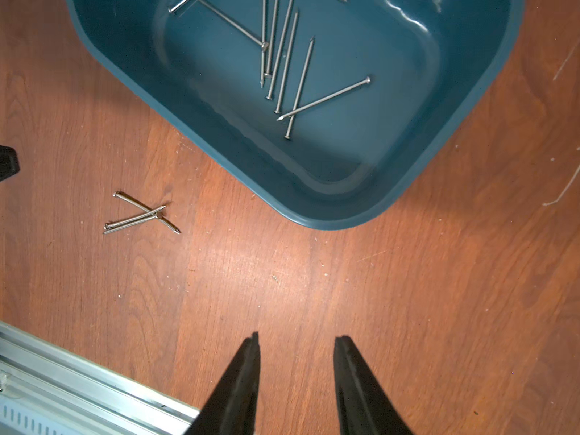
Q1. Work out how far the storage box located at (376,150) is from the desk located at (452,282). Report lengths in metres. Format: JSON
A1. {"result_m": 0.140}

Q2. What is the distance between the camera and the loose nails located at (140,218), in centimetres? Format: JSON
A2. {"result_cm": 25.5}

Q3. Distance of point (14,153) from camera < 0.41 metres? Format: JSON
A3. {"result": true}

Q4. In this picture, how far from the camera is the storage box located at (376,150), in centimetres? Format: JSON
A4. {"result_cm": 22.0}

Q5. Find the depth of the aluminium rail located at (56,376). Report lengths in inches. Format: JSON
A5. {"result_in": 11.3}

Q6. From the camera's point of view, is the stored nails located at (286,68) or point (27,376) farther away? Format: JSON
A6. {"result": "point (27,376)"}

